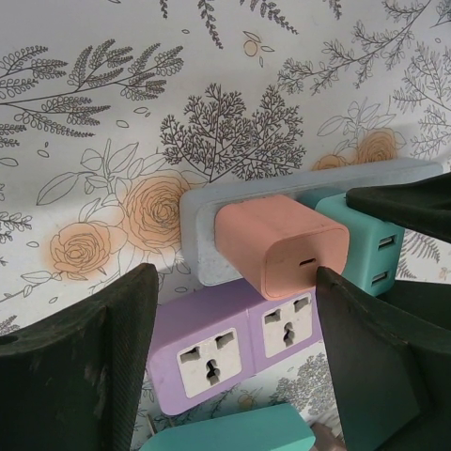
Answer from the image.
A box must be placed so both the salmon plug at (281, 246) and the teal plug at (362, 249) are to its left in the image. Which one should it sit just beside, the teal plug at (362, 249) or the salmon plug at (281, 246)? The teal plug
If I drag the grey strip at (207, 239) straight toward the teal plug at (362, 249), which way does it move in the image, left or right? Right
If you extend the line from the salmon plug at (281, 246) through the grey strip at (207, 239) beyond the grey strip at (207, 239), does it keep heading left or right horizontally? Left
